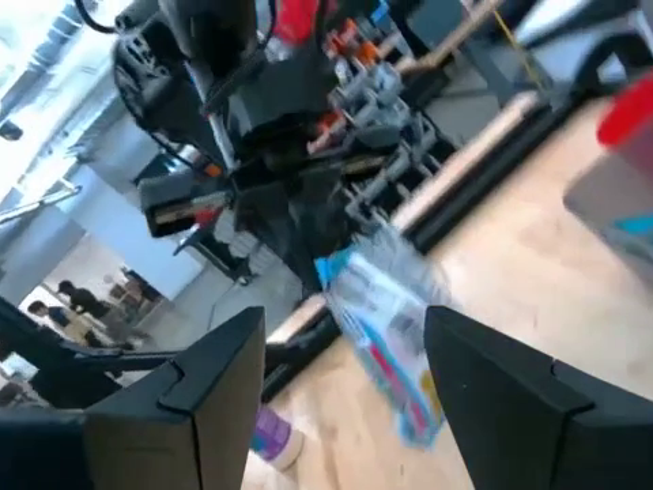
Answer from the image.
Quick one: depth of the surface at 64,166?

4519 millimetres

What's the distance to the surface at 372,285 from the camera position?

284 millimetres

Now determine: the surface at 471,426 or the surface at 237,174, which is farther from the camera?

the surface at 237,174

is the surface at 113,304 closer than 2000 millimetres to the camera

nope

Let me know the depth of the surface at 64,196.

4552 millimetres

